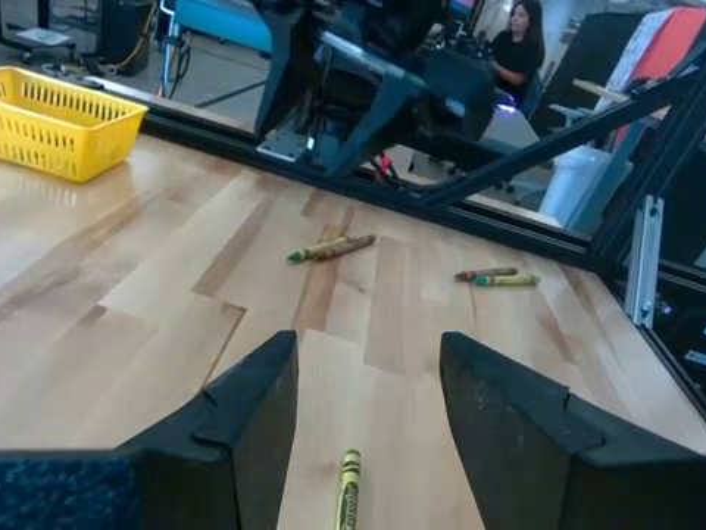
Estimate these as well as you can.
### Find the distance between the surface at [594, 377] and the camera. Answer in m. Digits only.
0.390

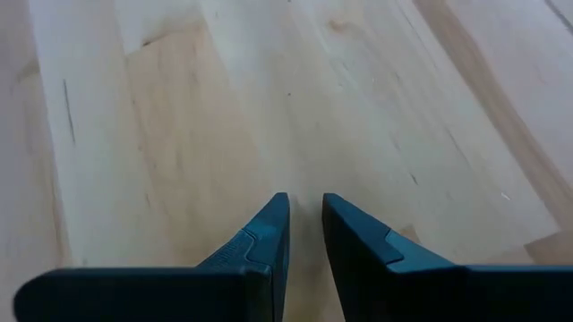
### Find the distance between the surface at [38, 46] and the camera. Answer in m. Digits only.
0.157

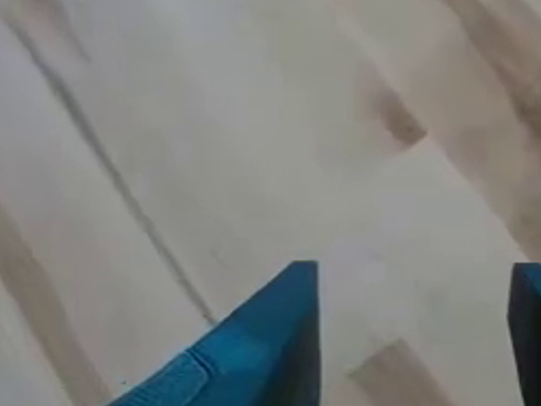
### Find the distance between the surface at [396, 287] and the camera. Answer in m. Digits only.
0.206

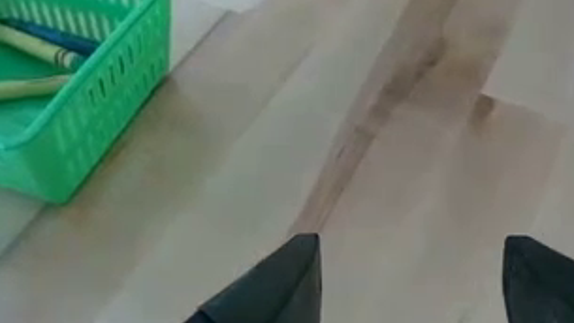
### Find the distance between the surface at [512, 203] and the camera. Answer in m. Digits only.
0.249

